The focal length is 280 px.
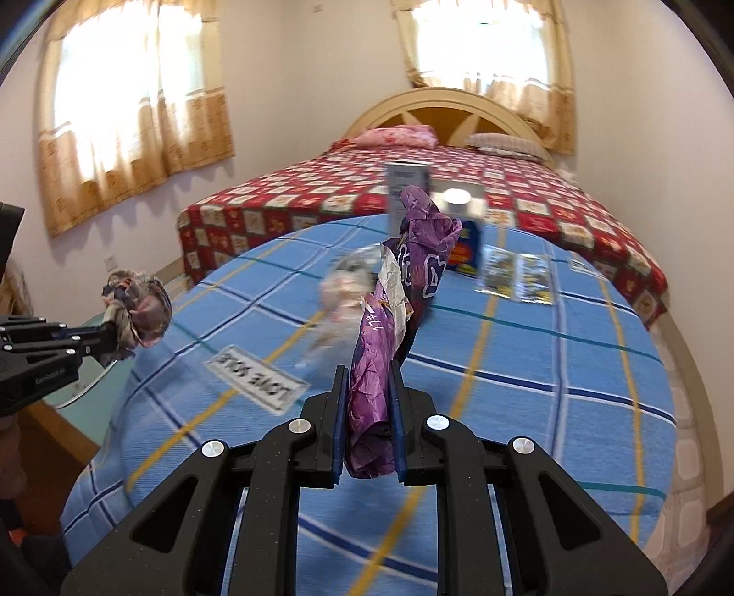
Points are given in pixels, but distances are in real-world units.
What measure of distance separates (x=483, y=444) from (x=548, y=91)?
9.054 feet

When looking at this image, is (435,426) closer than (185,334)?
Yes

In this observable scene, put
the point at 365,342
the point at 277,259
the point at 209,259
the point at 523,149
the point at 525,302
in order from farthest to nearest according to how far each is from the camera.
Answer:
the point at 523,149 → the point at 209,259 → the point at 277,259 → the point at 525,302 → the point at 365,342

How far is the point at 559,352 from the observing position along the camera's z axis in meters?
0.214

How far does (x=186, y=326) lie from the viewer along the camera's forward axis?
10.79 inches

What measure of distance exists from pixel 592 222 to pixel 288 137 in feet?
9.286

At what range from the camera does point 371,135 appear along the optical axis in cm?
196.0

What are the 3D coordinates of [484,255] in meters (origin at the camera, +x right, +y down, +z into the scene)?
(0.172, -0.064, 0.371)

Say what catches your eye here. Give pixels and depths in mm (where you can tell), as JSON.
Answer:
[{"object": "purple wrapper", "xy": [390, 339], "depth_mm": 121}, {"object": "bed", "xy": [417, 154]}]

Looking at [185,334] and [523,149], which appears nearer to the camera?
[185,334]

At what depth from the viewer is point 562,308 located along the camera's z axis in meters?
0.263

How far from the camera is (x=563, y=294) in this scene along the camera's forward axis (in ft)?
0.918

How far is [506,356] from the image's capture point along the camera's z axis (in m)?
0.223

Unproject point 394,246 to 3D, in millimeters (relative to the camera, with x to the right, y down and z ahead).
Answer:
(18, -31, 162)

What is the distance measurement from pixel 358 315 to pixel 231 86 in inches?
100.82

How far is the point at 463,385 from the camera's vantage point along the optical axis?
205 millimetres

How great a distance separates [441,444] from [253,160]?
270.9 centimetres

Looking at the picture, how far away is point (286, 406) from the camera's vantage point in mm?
200
